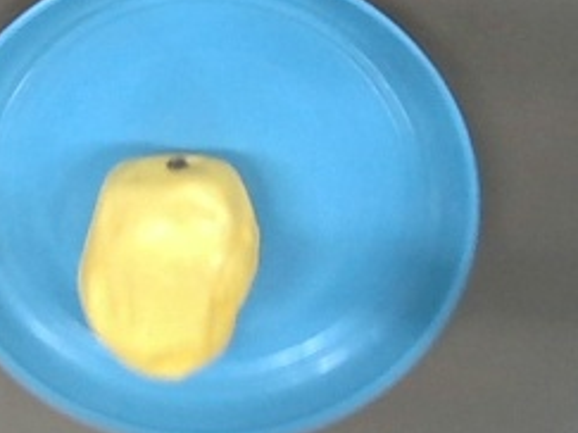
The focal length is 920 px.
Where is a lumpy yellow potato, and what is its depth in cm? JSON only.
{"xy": [170, 265], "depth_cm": 30.6}
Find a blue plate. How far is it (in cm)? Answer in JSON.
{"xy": [367, 153], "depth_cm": 33.9}
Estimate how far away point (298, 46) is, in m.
0.324
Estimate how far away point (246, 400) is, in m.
0.378
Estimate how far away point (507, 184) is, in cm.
35.1
